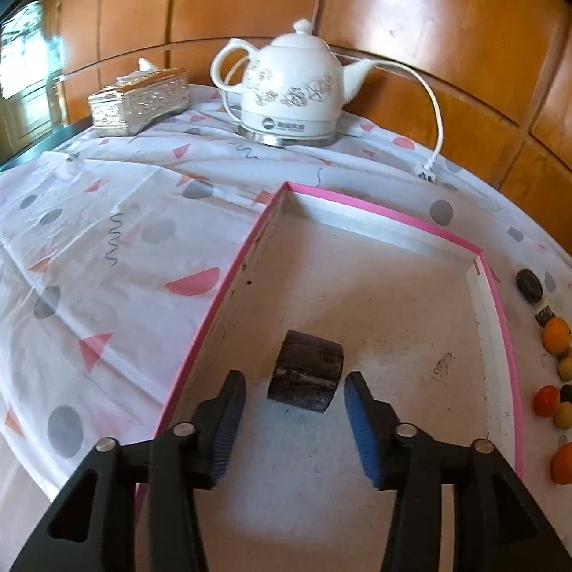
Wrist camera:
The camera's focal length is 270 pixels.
If a horizontal line sweeps up the photo from its bottom edge, which would it touch first, the dark cylindrical chunk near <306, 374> or the white electric kettle?

The dark cylindrical chunk

If pixels are streamed from the bottom row upward, does the dark cylindrical chunk arrive before the white electric kettle?

Yes

Of two statements, 'the silver tissue box near <140, 98> is left of the centre' and 'the silver tissue box near <140, 98> is right of the centre', which is false, the first or the second?

The second

